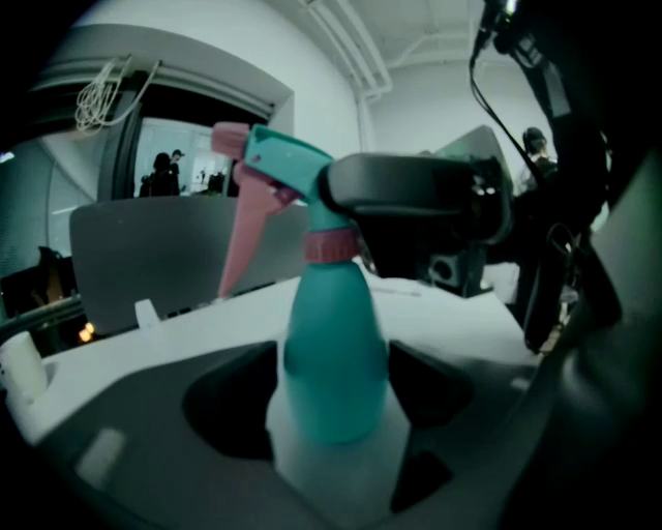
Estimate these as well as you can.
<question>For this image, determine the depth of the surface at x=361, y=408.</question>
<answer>2.6 inches</answer>
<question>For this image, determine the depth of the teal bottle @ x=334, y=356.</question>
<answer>2.6 inches</answer>
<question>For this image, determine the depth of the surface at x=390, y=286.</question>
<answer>16.2 inches</answer>
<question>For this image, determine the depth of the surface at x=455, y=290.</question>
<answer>4.3 inches</answer>
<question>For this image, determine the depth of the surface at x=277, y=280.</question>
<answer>17.8 inches</answer>
